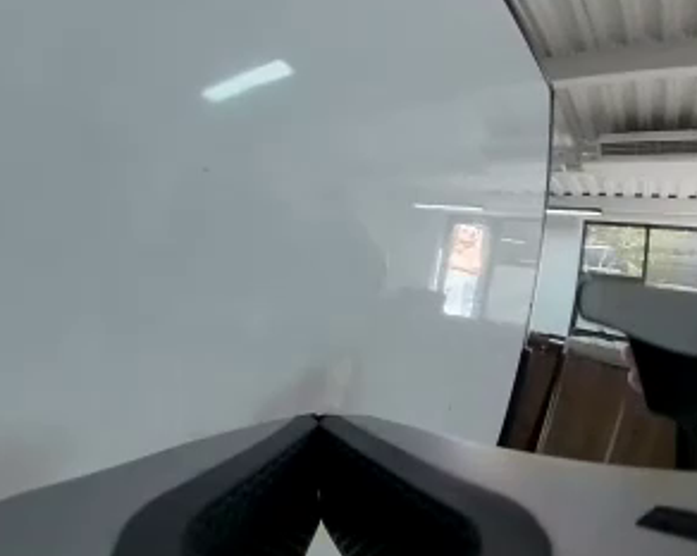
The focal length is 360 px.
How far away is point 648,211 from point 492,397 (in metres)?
5.020

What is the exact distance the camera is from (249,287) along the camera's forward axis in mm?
218

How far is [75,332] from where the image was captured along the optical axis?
0.482 feet

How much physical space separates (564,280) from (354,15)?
5.411 m

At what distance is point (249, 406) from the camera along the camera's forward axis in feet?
0.767

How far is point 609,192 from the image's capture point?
166.53 inches

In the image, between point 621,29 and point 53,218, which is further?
point 621,29

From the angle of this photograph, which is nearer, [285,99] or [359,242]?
[285,99]

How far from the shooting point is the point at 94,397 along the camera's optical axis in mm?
158

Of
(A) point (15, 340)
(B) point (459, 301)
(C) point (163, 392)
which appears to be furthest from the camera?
(B) point (459, 301)

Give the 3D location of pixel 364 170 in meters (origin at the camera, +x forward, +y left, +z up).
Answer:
(0.277, -0.013, 0.085)

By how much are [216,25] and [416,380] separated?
1.238 ft

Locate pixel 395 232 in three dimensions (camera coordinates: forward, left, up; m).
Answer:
(0.319, -0.042, 0.040)

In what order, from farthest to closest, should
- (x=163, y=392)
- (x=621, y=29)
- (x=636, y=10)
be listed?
(x=621, y=29), (x=636, y=10), (x=163, y=392)

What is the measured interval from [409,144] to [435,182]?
0.060m

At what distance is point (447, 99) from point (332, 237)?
0.738 ft

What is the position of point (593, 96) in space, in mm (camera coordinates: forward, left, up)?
(2471, -2069, 1456)

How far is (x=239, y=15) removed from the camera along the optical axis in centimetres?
17.4

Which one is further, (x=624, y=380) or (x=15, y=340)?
(x=624, y=380)

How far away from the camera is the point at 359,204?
27.8 centimetres

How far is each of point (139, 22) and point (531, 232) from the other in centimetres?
69.0

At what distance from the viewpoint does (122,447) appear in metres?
0.173

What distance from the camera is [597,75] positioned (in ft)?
6.454
